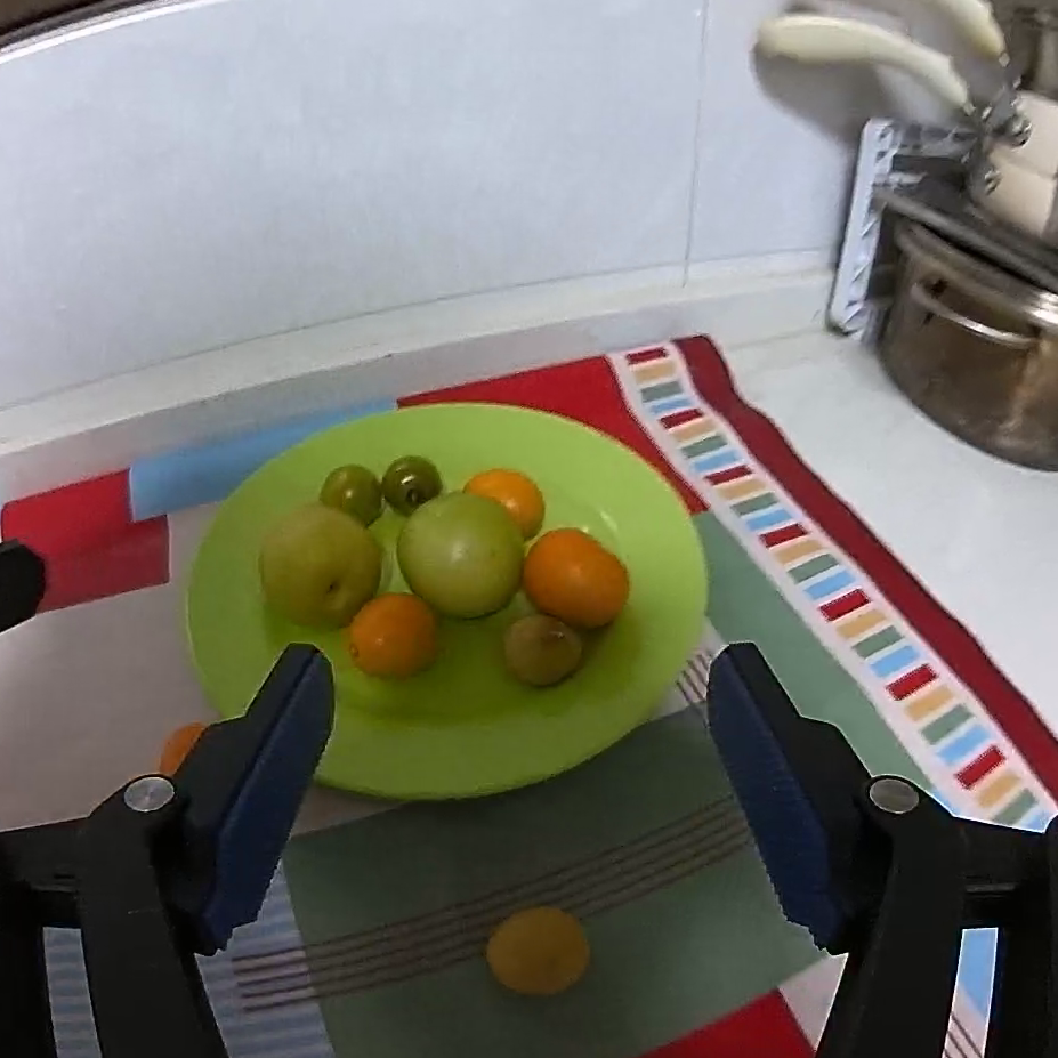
Next: the orange @ (576, 576) or the small yellow fruit @ (539, 953), which is closer to the camera?
=> the small yellow fruit
What width must the gripper clear to close on the orange @ (576, 576)? Round it.
=> around 4 centimeters
So how far away from us is the green plate in this picture? Round it.
=> around 23 centimeters
